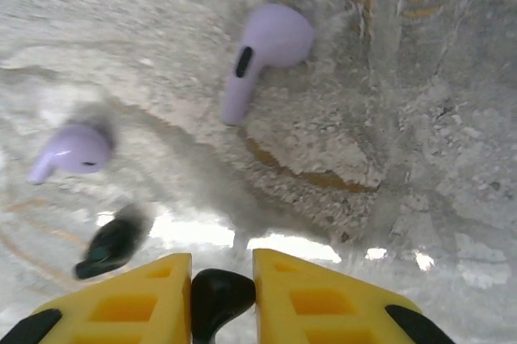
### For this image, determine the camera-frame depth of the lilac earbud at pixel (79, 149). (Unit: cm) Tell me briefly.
Close to 11 cm.

